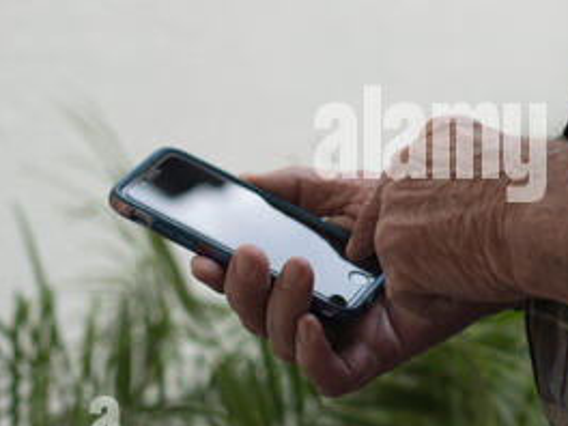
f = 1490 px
the smartphone at (239, 222) depth (from camera) = 70.0 cm
est. length of the smartphone at (239, 222) = 13.0 cm
